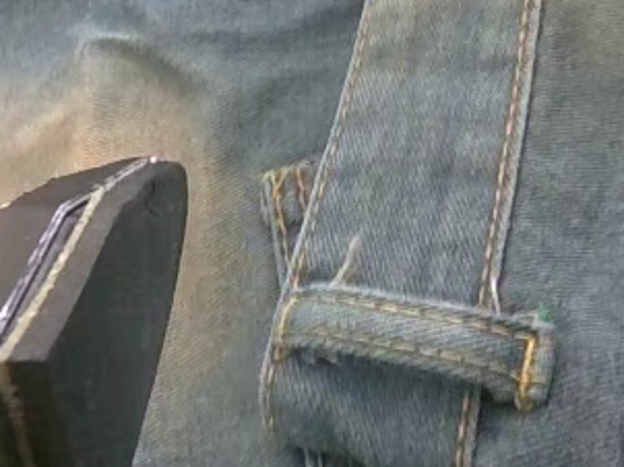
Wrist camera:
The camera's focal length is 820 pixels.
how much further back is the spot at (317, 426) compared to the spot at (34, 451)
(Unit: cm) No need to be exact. approx. 7 centimetres
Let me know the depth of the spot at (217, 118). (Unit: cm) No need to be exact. approx. 18 centimetres
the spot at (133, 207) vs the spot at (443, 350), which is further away the spot at (443, 350)
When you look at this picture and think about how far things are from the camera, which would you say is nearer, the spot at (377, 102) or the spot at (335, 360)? the spot at (335, 360)
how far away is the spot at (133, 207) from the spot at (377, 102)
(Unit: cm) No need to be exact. approx. 9 centimetres
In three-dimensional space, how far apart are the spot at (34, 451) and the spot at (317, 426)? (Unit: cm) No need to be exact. approx. 8 centimetres
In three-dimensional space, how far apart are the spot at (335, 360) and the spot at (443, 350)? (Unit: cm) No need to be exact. approx. 2 centimetres
